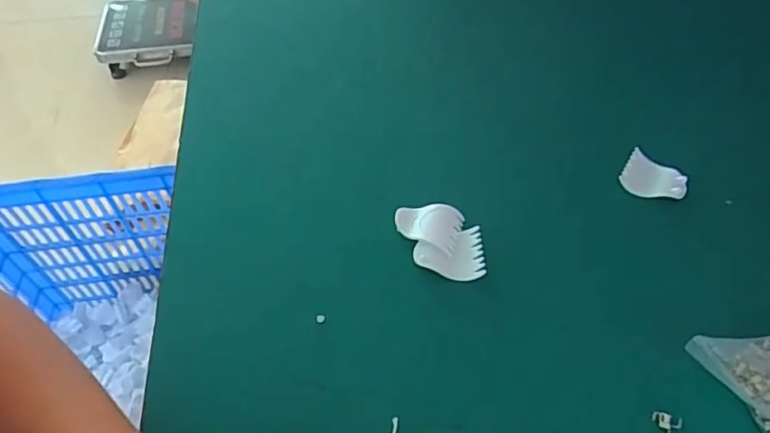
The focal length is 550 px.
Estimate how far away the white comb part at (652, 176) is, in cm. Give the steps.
Endpoints: (625, 164), (683, 197)
True size ≈ 5.3 cm
Size in pixels = √((683 - 625)² + (197 - 164)²) = 67 px
Depth = focal length · true size / size in pixels = 550 · 5.3 / 67 = 43.5 cm
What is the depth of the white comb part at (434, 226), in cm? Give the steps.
Endpoints: (395, 210), (457, 234)
True size ≈ 4.7 cm
Size in pixels = √((457 - 395)² + (234 - 210)²) = 66 px
Depth = focal length · true size / size in pixels = 550 · 4.7 / 66 = 39.2 cm
